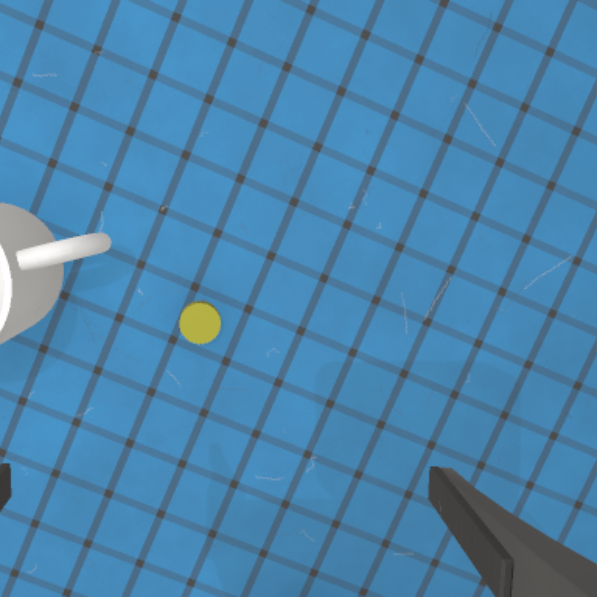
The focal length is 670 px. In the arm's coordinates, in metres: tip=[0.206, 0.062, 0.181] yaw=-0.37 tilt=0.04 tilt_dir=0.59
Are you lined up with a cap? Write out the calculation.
Cap: pixel (199, 322)
Spot straight below the gripper: (211, 312)
Offset right in the picture: about -0.006 m
Offset up in the picture: about -0.007 m
Picture right, in the arm's axes = (cos(yaw), sin(yaw)) = (cos(-0.37), sin(-0.37)) = (0.932, -0.362)
Picture up, in the arm's axes = (-sin(yaw), cos(yaw)) = (0.362, 0.932)
Move = offset right * picture right + offset up * picture up = -0.006 * (0.932, -0.362) + (-0.007) * (0.362, 0.932) = (-0.008, -0.004) m
Goal = tip + move = (0.206, 0.062) + (-0.008, -0.004) = (0.198, 0.058) m
Length of the move = sqrt((-0.008)^2 + (-0.004)^2) = 0.009 m
Lined up (within 0.02 m)? 0.009 < 0.02, so yes
